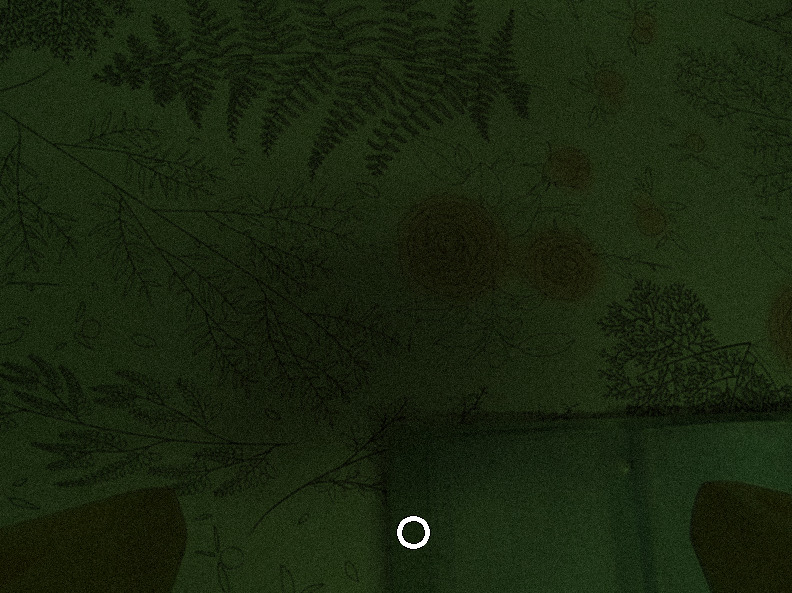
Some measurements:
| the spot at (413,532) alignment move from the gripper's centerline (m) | left by 0.007, then down by 0.060 |
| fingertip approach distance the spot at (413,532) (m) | 0.048 |
